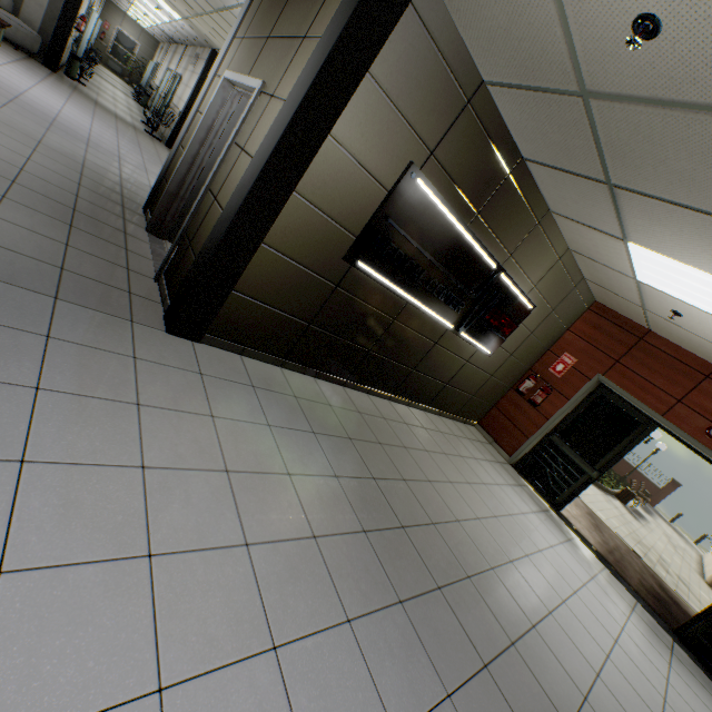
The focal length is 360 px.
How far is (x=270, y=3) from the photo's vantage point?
3846mm

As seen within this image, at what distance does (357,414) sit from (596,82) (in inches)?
138

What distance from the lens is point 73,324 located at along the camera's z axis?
249cm

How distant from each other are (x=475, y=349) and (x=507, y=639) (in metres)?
3.81

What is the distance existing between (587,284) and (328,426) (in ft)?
17.1

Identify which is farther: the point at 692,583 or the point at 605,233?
the point at 692,583

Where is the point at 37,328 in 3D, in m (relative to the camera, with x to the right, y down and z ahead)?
(-2.02, -0.17, 2.25)

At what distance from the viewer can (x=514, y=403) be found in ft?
23.1

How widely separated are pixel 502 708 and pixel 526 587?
1.55m

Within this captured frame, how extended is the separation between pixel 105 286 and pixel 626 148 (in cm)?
429

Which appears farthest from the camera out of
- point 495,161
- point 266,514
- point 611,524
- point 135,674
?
point 611,524

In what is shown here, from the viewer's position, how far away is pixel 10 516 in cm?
141

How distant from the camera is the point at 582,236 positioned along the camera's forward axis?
176 inches

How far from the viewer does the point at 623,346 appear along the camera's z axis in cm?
610

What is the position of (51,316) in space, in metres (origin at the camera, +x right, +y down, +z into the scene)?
(-2.06, -0.27, 2.41)

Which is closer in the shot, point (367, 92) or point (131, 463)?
point (131, 463)

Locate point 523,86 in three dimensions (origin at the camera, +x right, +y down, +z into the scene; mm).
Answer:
(1315, -2120, 2797)

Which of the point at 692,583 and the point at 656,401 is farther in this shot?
the point at 692,583

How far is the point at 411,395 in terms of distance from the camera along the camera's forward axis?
221 inches

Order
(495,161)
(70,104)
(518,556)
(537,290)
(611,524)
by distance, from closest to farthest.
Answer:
(495,161)
(518,556)
(537,290)
(70,104)
(611,524)

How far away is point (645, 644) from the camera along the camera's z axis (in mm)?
4156

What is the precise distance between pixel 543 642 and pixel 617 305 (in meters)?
5.19

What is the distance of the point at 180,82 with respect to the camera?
535 inches
